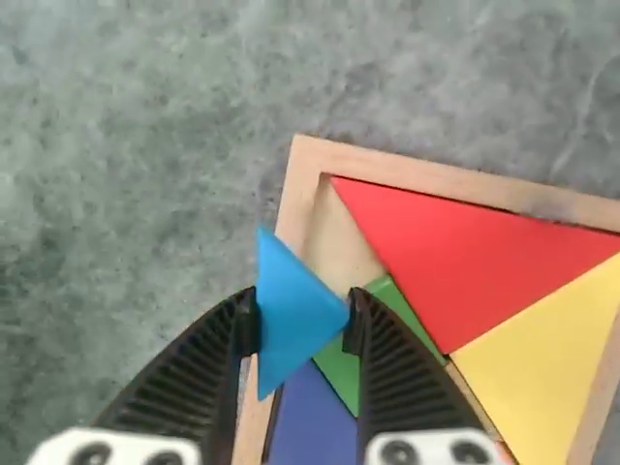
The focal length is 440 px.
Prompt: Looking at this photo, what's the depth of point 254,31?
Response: 135 millimeters

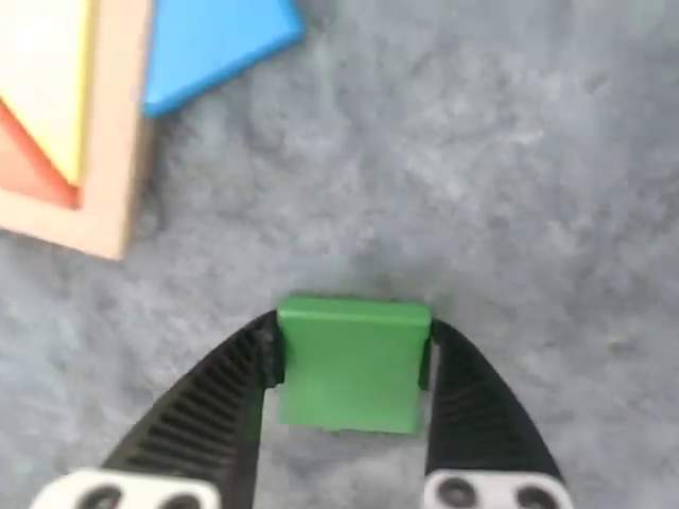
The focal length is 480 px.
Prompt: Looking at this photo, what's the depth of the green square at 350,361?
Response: 112 millimeters

